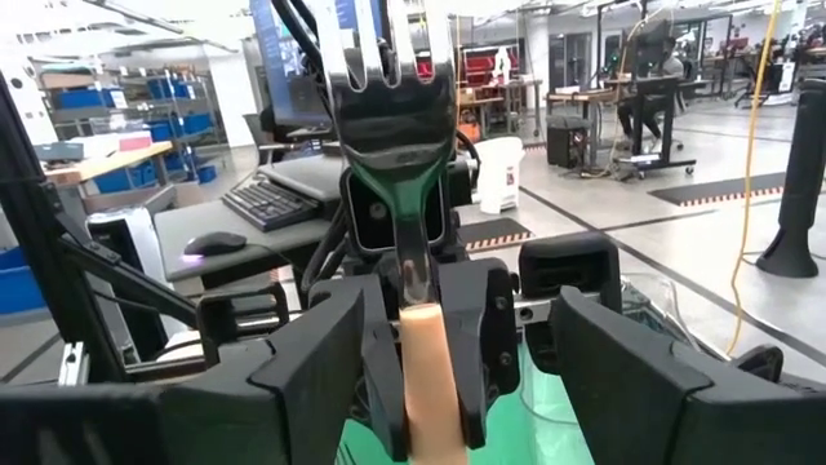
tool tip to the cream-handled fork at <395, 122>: 2in
